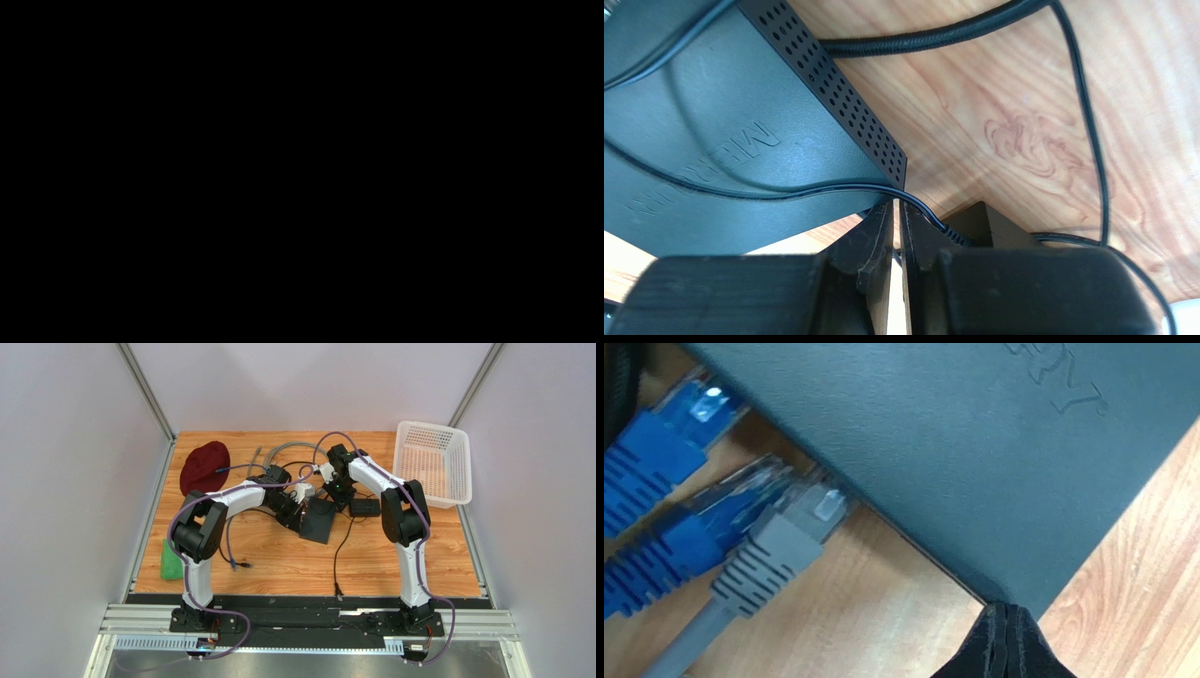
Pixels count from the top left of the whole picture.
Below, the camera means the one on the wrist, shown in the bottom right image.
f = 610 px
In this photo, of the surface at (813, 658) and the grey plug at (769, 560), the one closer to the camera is the grey plug at (769, 560).
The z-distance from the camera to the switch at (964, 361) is 13 cm.
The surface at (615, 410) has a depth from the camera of 13 cm.
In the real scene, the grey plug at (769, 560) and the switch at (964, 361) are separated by 6 cm, point to point.
